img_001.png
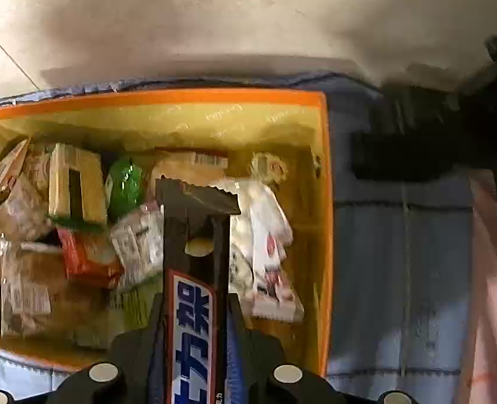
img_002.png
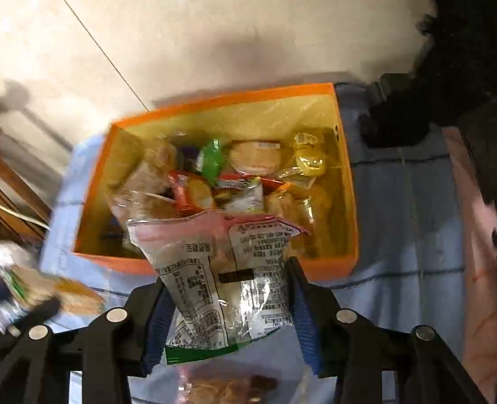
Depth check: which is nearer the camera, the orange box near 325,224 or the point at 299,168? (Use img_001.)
That's the orange box near 325,224.

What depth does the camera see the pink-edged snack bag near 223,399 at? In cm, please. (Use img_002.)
The camera is 27.5 cm from the pink-edged snack bag near 223,399.

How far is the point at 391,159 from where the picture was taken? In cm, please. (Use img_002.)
The depth is 36.2 cm.

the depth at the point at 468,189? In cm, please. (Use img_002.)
30.4 cm from the camera.

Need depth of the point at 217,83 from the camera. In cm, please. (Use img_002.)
About 40.2 cm from the camera.

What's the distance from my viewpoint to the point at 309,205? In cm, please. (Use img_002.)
Close to 33.9 cm.

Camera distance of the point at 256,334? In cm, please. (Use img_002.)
10.6 cm or so.

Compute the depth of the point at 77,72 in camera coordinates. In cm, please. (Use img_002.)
That's 36.3 cm.

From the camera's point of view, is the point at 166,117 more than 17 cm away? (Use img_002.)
Yes

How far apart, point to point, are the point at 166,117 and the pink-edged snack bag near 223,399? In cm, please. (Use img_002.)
That's roughly 38.6 cm.

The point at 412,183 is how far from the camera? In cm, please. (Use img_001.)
I'd say 35.3 cm.

